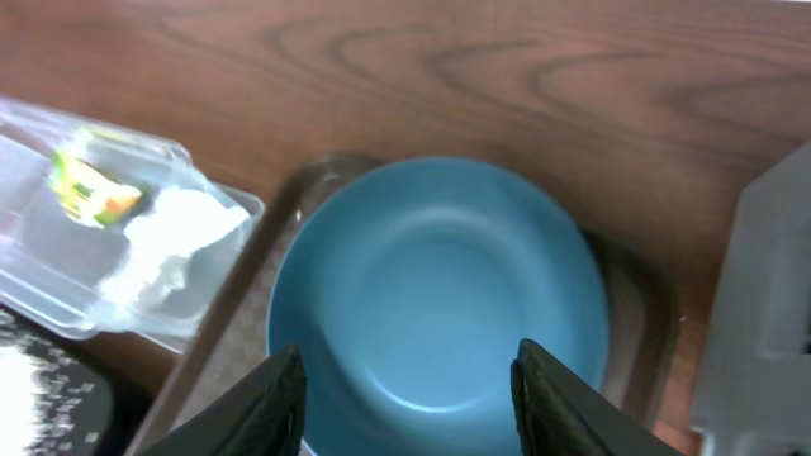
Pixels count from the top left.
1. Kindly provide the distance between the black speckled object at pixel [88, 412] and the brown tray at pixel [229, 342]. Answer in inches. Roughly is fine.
roughly 5 inches
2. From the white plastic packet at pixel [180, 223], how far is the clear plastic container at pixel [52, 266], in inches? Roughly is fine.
roughly 7 inches
